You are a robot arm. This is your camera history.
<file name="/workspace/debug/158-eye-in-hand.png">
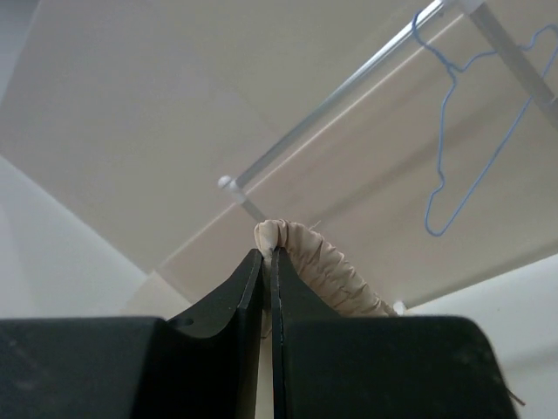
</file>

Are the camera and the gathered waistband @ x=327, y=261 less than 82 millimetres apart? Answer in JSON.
{"answer": false}
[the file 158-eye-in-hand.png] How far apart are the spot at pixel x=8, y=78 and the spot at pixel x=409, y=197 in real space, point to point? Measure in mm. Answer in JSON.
{"answer_mm": 1090}
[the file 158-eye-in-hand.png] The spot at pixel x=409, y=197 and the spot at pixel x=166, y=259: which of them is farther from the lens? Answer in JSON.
{"answer": "spot at pixel x=166, y=259"}
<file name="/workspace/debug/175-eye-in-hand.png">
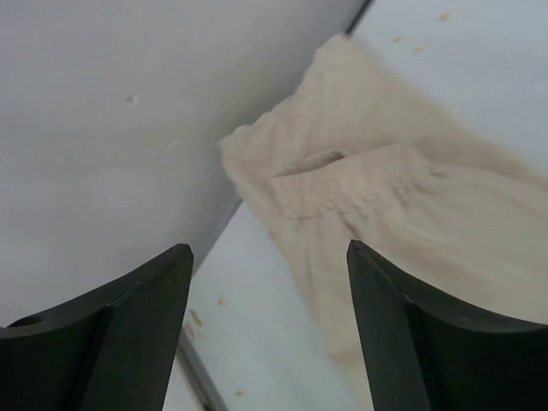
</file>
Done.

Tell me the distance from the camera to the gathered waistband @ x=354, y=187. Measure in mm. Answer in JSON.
{"answer_mm": 313}
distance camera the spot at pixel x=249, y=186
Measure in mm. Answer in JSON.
{"answer_mm": 389}
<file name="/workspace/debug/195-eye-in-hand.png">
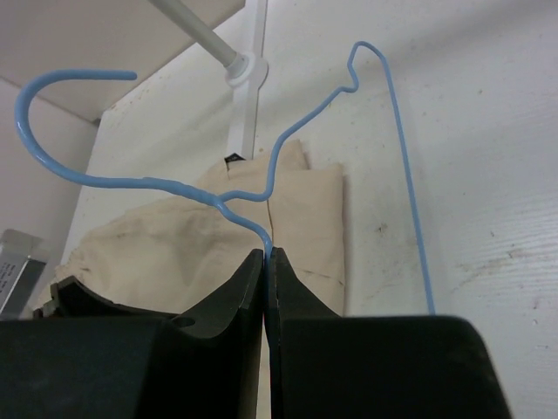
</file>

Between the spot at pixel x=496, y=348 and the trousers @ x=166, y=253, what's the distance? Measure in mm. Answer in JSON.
{"answer_mm": 331}
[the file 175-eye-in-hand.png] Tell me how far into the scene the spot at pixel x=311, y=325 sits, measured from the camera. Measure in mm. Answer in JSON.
{"answer_mm": 372}
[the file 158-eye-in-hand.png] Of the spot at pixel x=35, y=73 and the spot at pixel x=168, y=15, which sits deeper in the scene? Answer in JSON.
{"answer": "spot at pixel x=35, y=73"}
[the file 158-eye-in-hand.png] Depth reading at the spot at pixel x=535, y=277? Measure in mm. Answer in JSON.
{"answer_mm": 753}
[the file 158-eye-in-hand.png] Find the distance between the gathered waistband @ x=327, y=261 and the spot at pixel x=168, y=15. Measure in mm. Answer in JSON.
{"answer_mm": 758}
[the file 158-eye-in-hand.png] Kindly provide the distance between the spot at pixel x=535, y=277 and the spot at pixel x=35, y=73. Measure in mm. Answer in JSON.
{"answer_mm": 1308}
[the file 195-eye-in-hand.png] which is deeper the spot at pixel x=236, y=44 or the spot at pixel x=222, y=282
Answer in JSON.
{"answer": "spot at pixel x=236, y=44"}
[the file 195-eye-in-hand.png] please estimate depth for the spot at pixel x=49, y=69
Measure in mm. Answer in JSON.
{"answer_mm": 737}
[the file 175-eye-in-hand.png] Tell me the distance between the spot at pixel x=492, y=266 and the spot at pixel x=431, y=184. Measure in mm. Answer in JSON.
{"answer_mm": 71}
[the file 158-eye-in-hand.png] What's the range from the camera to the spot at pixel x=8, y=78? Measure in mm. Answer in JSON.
{"answer_mm": 919}
